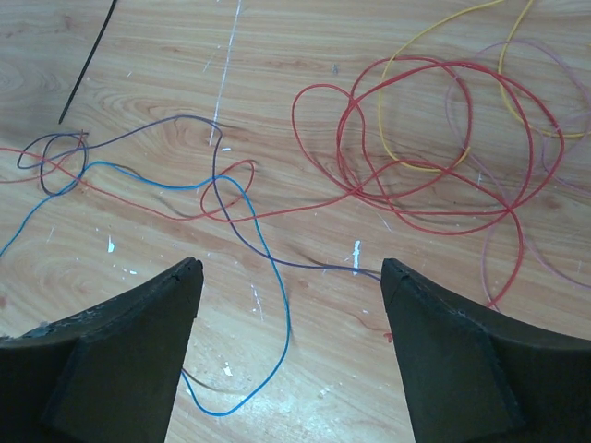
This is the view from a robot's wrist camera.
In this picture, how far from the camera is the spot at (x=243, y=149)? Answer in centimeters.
I'd estimate 32.8 cm.
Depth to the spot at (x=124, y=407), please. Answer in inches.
Somewhere near 3.2 in.
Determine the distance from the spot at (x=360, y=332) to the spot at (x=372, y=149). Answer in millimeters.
I'd say 141 mm.
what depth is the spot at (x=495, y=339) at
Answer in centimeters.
About 7.1 cm.
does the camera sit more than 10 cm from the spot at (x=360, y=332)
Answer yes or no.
yes
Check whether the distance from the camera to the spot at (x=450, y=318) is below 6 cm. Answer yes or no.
no
